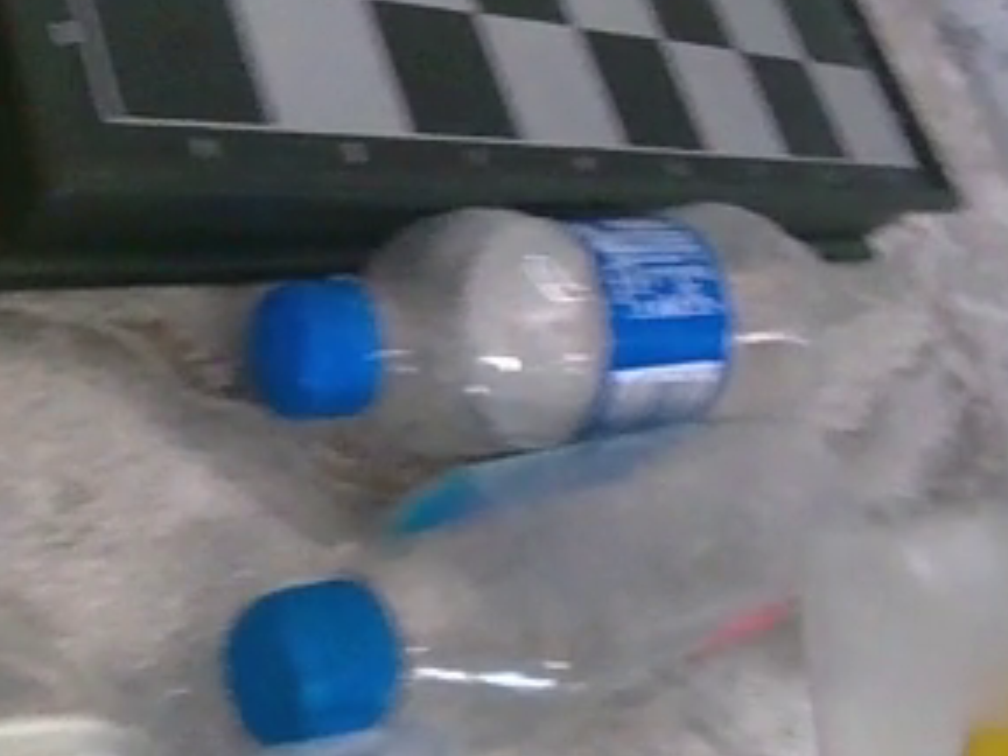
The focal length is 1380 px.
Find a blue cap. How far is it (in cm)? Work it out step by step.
Location: (313, 656)
Endpoints: (225, 677), (398, 646)
Span in the image = √((398 - 225)² + (677 - 646)²) = 176 px
Actual span ≈ 3.3 cm
Depth = focal length · actual span / span in the image = 1380 · 3.3 / 176 = 25.9 cm
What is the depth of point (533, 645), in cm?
33.4
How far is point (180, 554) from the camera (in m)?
0.29
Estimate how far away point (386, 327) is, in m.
0.30
